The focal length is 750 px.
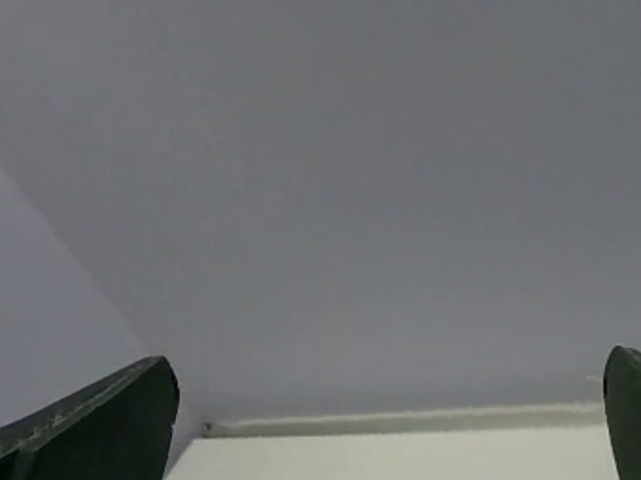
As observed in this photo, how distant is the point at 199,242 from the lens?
0.953 metres

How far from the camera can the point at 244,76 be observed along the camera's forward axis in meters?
0.751

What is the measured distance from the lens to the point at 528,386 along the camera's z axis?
0.858 metres

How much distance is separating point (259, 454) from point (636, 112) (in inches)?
25.77

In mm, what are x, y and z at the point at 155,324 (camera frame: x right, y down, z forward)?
(-234, 122, 1112)

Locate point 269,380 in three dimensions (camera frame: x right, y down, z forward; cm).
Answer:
(-7.2, 20.3, 108.6)

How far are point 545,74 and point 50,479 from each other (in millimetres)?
585

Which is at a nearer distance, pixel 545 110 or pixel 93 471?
pixel 93 471

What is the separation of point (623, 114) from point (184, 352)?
746mm

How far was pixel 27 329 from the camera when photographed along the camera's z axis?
3.321ft

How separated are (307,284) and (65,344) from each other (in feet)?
1.182

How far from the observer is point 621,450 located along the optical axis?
0.133 meters

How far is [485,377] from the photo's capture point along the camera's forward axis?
2.902 feet

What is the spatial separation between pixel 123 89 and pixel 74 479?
0.770 meters

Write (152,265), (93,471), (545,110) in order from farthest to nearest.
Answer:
(152,265), (545,110), (93,471)

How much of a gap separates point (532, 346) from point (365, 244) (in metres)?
0.220

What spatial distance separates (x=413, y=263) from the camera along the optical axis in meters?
0.820

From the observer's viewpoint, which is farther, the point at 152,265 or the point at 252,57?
the point at 152,265

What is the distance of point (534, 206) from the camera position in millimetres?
705

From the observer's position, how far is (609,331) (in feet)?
2.486

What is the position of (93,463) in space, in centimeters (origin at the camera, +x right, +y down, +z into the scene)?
(-3.3, 3.3, 11.4)

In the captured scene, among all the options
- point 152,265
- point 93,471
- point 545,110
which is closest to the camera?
point 93,471

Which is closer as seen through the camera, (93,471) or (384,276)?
(93,471)
